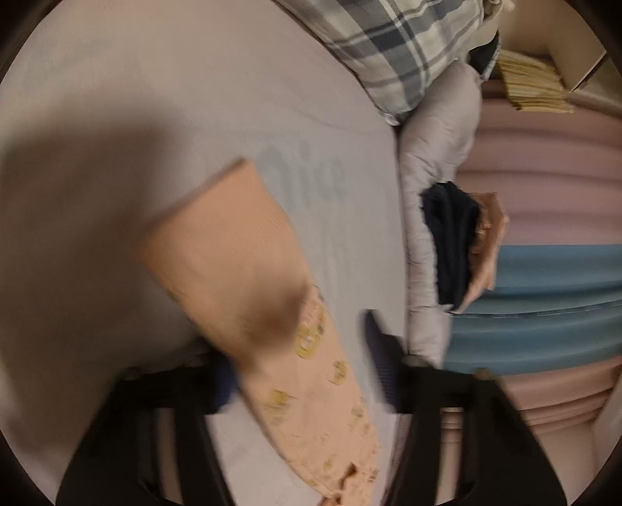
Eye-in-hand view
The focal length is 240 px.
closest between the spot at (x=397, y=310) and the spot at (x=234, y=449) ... the spot at (x=234, y=449)
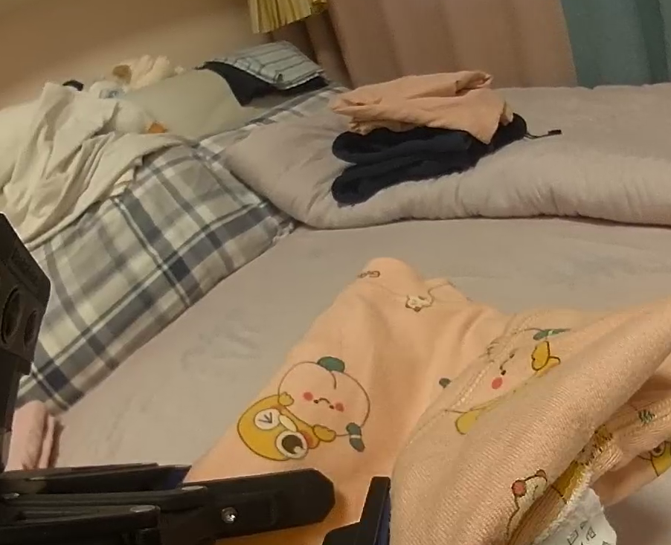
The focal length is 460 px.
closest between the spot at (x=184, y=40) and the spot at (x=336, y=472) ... the spot at (x=336, y=472)
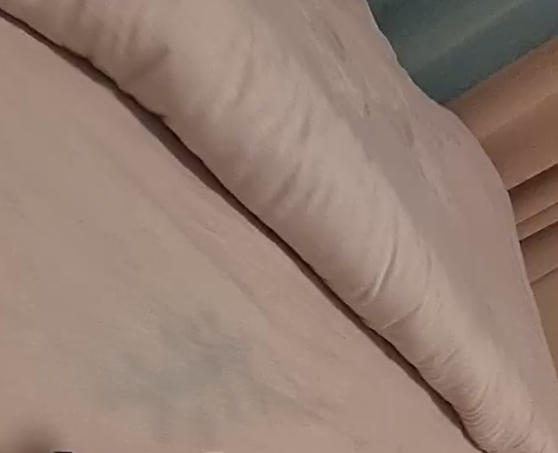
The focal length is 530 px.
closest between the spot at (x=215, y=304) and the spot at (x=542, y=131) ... the spot at (x=215, y=304)
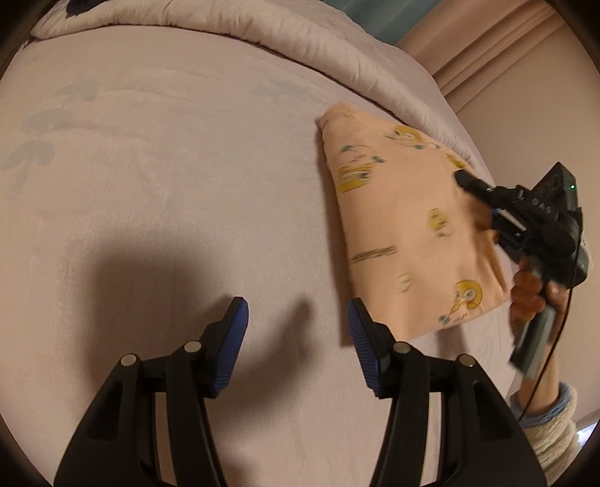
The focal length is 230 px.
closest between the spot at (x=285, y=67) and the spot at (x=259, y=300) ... the spot at (x=259, y=300)
